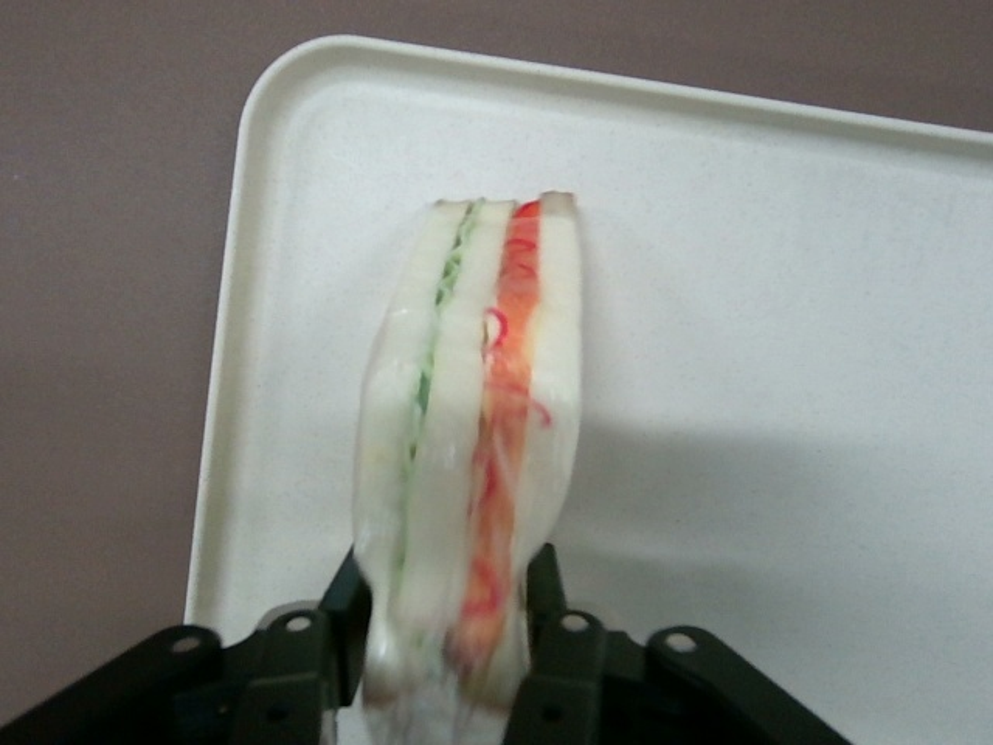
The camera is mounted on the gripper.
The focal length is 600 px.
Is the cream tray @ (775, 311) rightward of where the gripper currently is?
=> yes
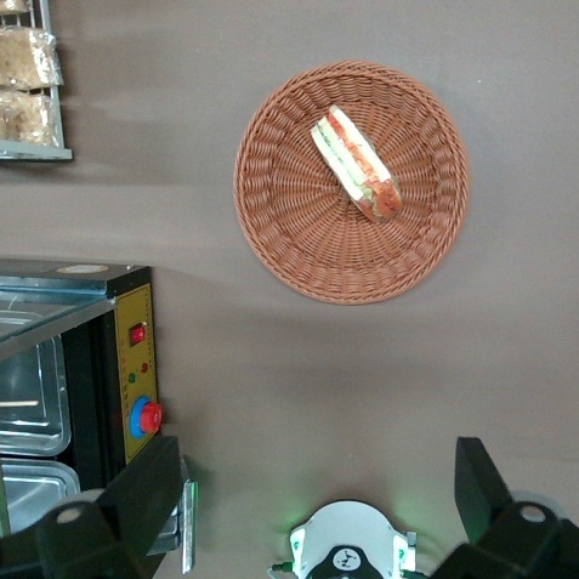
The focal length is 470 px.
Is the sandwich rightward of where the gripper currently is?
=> yes
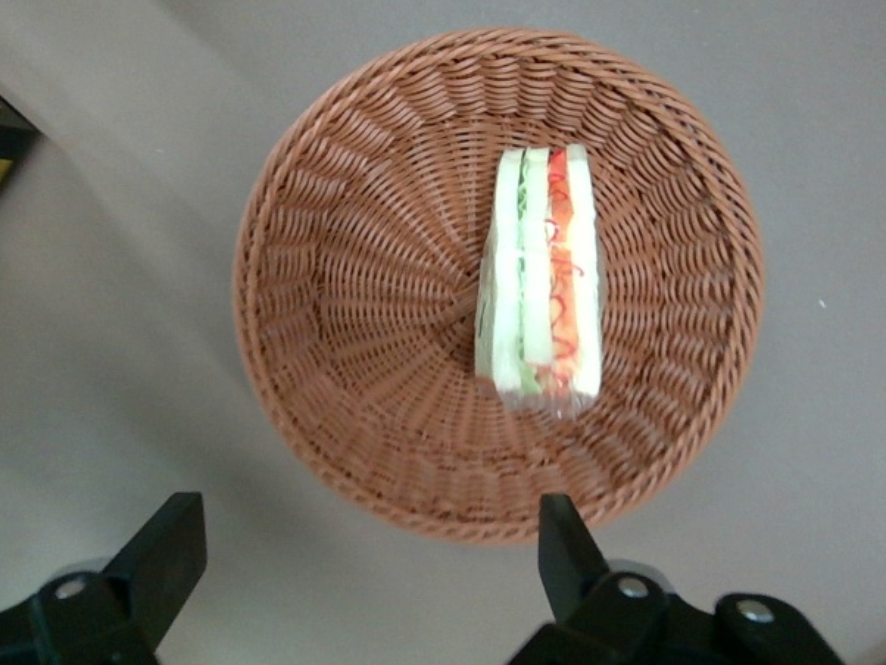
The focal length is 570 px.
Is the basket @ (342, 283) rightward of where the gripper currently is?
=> no
